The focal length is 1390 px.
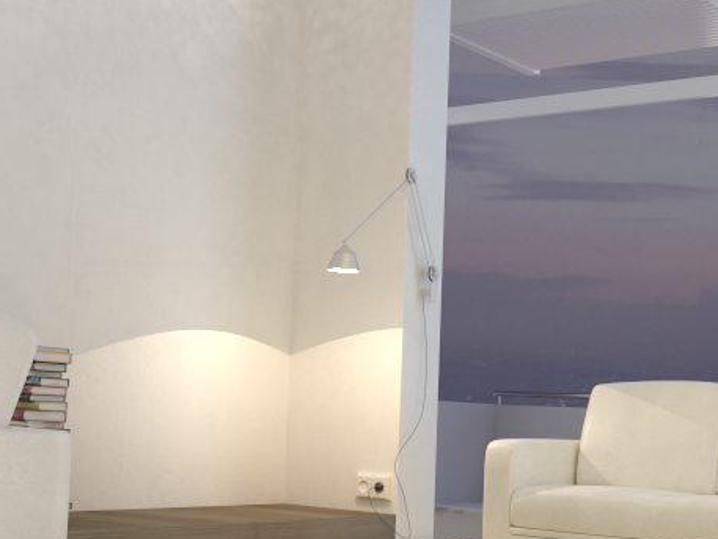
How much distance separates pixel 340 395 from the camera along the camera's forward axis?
7.17 meters

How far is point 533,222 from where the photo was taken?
13.6 meters

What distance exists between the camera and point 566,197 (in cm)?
1367

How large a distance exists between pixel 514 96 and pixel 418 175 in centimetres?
679

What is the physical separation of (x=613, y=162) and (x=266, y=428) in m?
7.40

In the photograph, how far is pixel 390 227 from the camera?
7104mm

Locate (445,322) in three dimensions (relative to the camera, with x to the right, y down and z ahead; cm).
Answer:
(82, 51, 1345)

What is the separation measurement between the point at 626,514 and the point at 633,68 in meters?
9.35

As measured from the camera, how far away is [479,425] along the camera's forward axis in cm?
1065

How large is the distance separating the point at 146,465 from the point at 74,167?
1.44 meters

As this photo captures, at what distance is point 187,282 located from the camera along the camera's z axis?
6.75 meters

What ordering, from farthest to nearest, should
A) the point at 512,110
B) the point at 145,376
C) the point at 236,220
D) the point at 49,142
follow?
the point at 512,110
the point at 236,220
the point at 145,376
the point at 49,142

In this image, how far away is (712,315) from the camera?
13675 mm

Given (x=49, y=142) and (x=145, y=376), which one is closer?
(x=49, y=142)

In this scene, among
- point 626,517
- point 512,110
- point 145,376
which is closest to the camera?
point 626,517

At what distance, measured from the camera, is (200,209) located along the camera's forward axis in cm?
684

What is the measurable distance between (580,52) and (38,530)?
8650 mm

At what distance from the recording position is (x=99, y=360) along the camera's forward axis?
6.25m

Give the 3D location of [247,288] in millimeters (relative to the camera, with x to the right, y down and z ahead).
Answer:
(-573, 97, 7121)

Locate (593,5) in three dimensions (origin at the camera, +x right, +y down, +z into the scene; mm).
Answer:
(1586, -1797, 9676)

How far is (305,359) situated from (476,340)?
20.6 ft

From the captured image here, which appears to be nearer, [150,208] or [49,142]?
[49,142]
